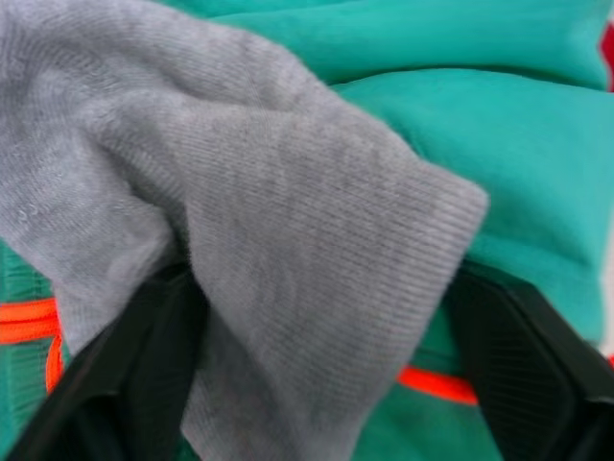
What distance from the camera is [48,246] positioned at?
0.088 metres

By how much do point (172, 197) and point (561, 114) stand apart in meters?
0.093

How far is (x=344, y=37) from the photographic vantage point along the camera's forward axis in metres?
0.091

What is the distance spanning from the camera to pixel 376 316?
0.066 metres

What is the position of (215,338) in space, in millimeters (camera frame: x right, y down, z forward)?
(-21, 25, 84)

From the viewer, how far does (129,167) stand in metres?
0.088

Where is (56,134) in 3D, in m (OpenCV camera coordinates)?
(-0.062, -0.022, 0.091)

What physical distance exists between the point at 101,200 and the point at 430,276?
0.074 metres

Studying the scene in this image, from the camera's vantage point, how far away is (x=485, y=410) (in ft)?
0.247

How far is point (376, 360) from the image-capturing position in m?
0.067

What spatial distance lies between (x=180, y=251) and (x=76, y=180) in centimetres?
3.0

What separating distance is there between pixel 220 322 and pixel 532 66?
0.097 meters

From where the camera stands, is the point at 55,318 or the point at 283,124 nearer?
the point at 283,124

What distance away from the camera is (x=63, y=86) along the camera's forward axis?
9.2 centimetres

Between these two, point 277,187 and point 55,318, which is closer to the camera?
point 277,187

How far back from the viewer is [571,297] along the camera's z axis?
8.0 centimetres

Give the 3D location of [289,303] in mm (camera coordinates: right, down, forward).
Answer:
(-3, 15, 73)

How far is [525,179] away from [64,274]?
108mm

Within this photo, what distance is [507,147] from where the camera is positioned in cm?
8.6

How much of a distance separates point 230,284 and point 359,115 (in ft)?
0.143
